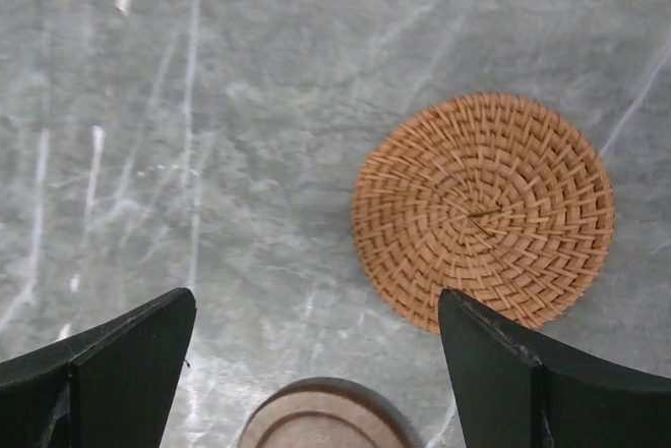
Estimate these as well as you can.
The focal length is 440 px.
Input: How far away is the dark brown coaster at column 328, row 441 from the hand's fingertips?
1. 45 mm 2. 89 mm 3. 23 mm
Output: 2. 89 mm
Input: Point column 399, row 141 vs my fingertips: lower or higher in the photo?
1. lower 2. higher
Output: 2. higher
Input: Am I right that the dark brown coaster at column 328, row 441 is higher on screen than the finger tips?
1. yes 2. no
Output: 2. no
